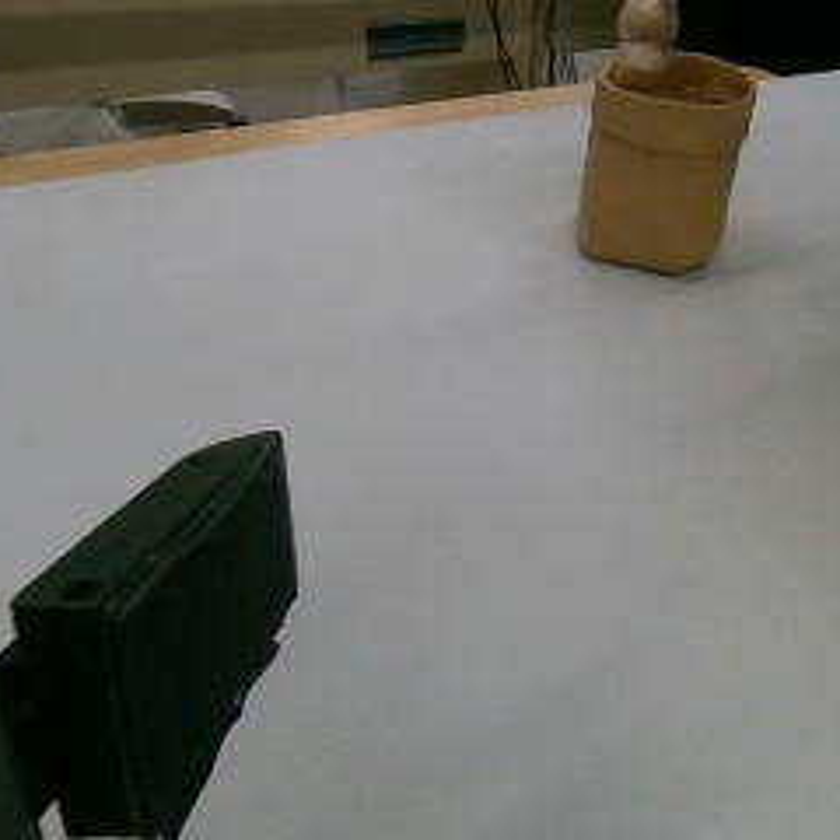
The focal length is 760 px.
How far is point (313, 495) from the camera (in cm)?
22.2
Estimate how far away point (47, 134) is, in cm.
152.7
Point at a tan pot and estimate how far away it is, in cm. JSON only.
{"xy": [670, 131], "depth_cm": 29.5}
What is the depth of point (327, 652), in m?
0.184
